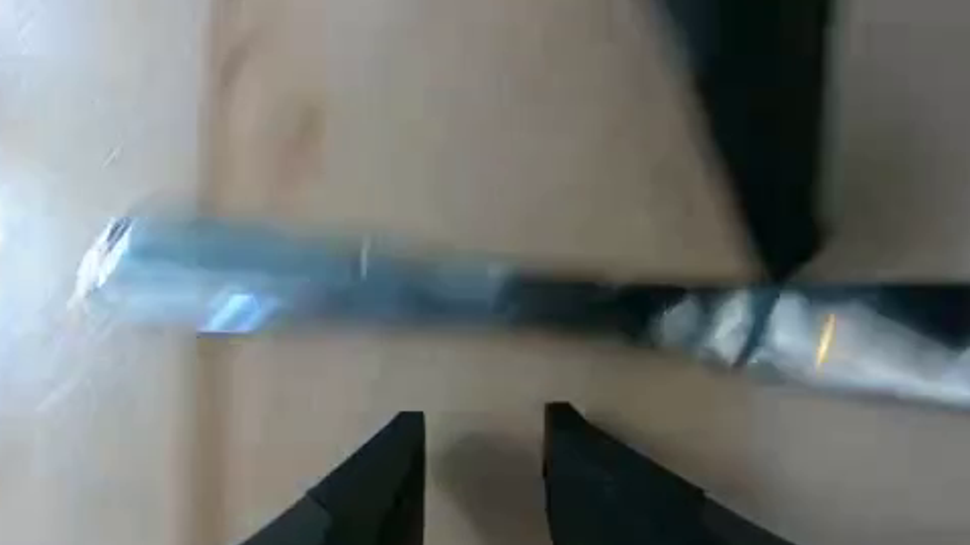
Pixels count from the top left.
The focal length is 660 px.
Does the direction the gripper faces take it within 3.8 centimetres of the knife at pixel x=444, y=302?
yes
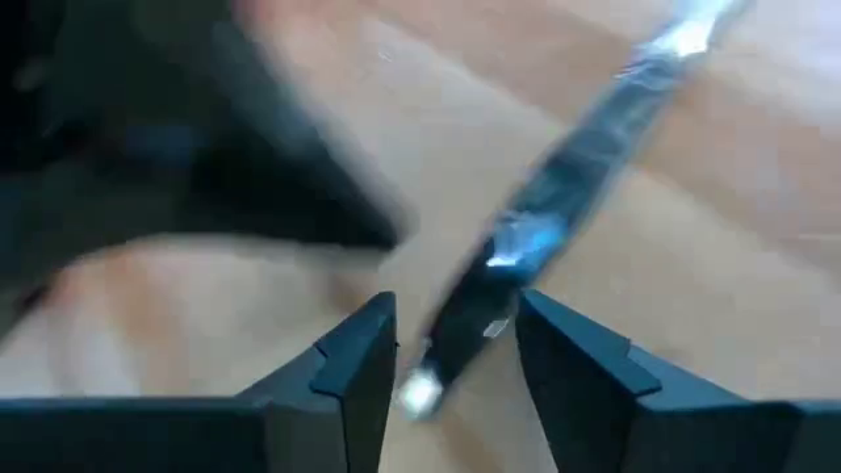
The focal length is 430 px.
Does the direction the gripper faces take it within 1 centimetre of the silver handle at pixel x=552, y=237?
no
